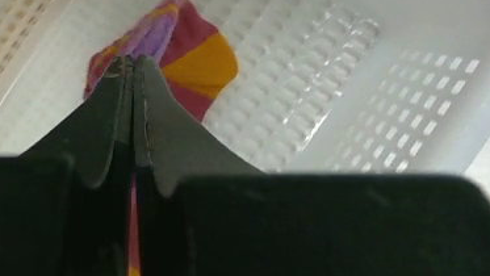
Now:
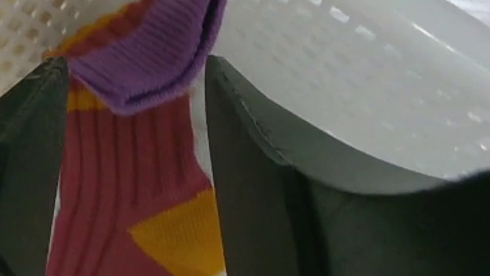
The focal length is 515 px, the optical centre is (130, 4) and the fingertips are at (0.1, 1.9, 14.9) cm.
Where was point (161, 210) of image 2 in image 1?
[184, 53]
